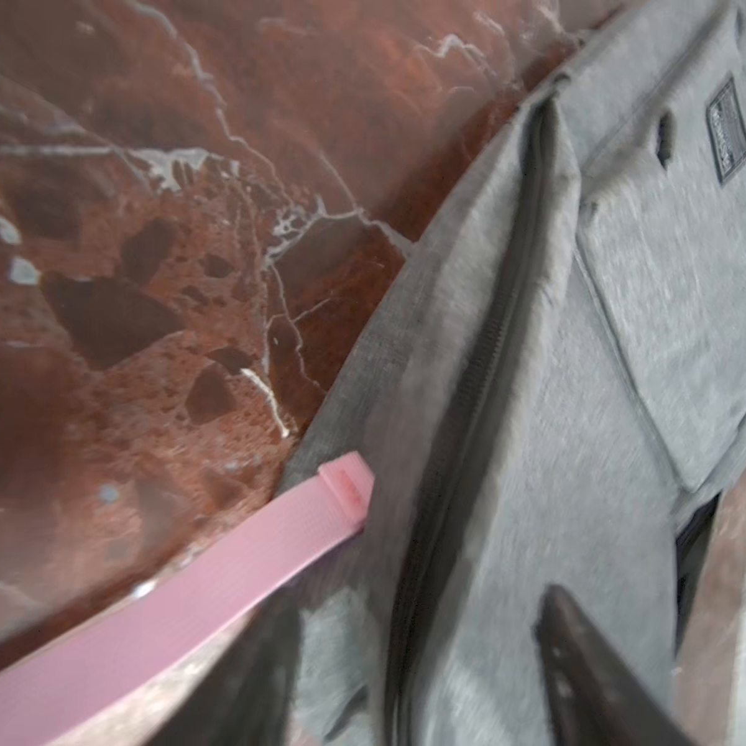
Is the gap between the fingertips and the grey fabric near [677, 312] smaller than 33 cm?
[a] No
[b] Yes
[b] Yes
